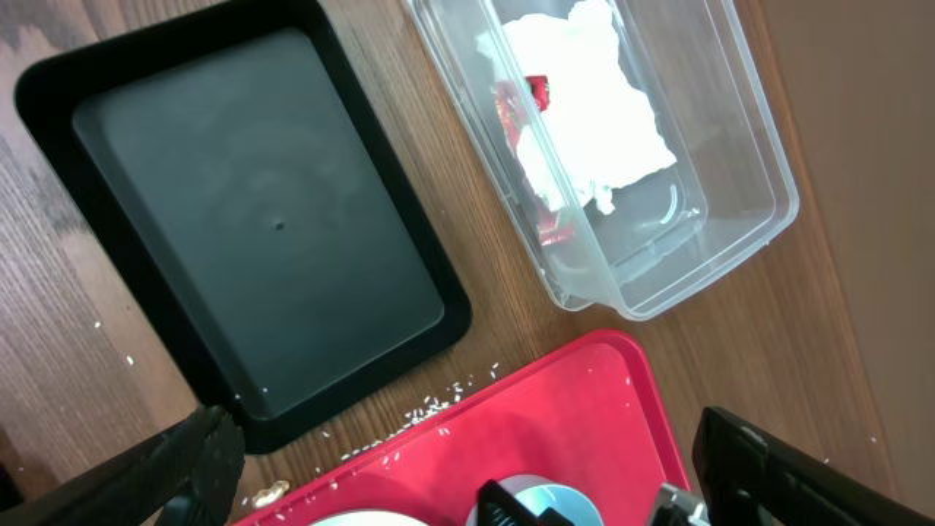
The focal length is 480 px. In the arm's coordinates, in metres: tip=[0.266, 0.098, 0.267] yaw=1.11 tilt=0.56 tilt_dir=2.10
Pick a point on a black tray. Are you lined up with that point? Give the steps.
Black tray: pixel (202, 124)
Spot straight below the gripper: (347, 309)
Gap right in the picture ≈ -0.101 m
Gap up in the picture ≈ 0.131 m
Picture right, in the arm's axes = (cos(yaw), sin(yaw)) = (cos(1.11), sin(1.11)) = (0.445, 0.896)
Picture up, in the arm's axes = (-sin(yaw), cos(yaw)) = (-0.896, 0.445)
Move = gap right · picture right + gap up · picture up = -0.101 · (0.445, 0.896) + 0.131 · (-0.896, 0.445) = (-0.162, -0.032) m
Target = tip + move = (0.266, 0.098) + (-0.162, -0.032) = (0.104, 0.066) m
Distance to move = √((-0.162)² + (-0.032)²) = 0.165 m
Lined up (within 0.02 m)? 0.165 ≥ 0.02, so no
